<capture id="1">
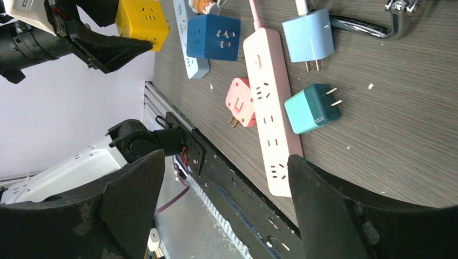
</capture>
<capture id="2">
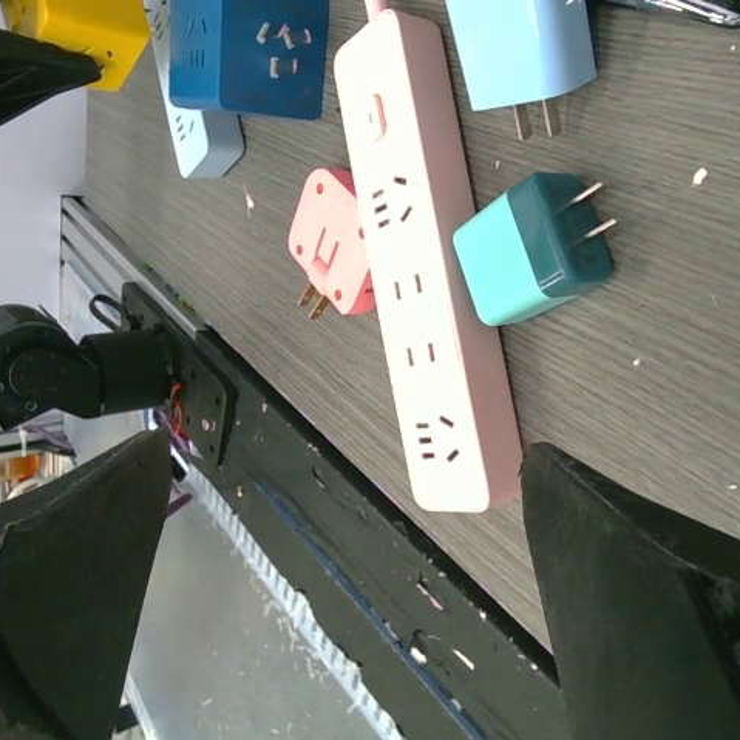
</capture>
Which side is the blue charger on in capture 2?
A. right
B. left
B
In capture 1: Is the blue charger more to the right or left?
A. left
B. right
B
